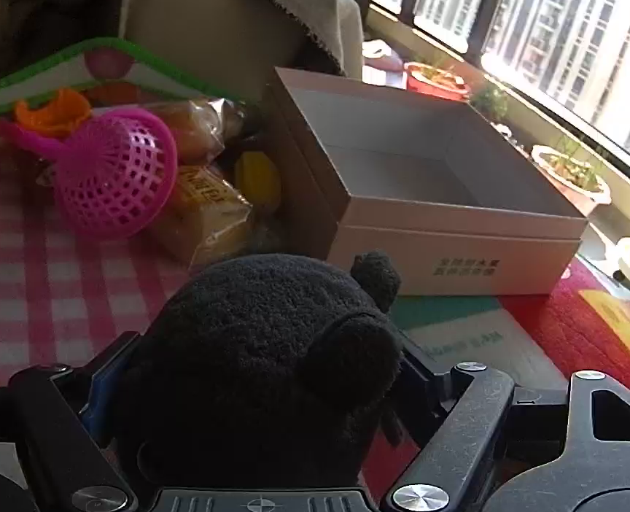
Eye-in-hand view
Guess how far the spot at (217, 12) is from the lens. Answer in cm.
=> Depth: 48.1 cm.
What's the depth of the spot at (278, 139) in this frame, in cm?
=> Somewhere near 39.9 cm.
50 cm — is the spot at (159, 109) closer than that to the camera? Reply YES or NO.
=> YES
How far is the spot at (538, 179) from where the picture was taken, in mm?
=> Somewhere near 411 mm.
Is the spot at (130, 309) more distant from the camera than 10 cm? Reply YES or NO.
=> YES
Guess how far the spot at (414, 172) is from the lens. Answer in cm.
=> Close to 50.0 cm.
